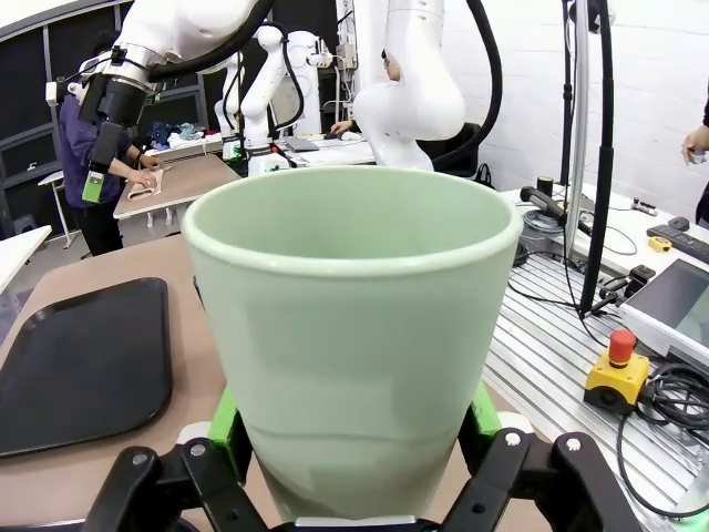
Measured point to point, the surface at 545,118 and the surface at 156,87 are 272.1 centimeters apart.
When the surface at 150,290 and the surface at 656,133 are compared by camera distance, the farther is the surface at 656,133.
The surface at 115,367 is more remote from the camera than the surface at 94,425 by 8.3 centimeters.
